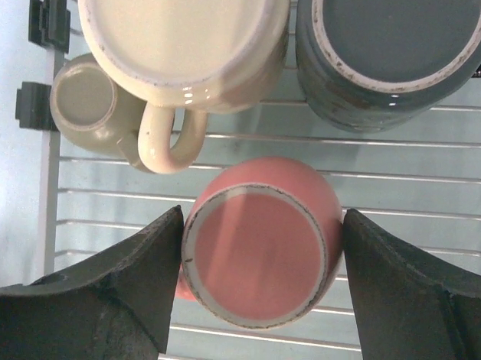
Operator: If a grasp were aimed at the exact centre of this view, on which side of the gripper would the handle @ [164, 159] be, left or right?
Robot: Left
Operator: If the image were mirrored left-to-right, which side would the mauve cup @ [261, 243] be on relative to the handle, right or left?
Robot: Left
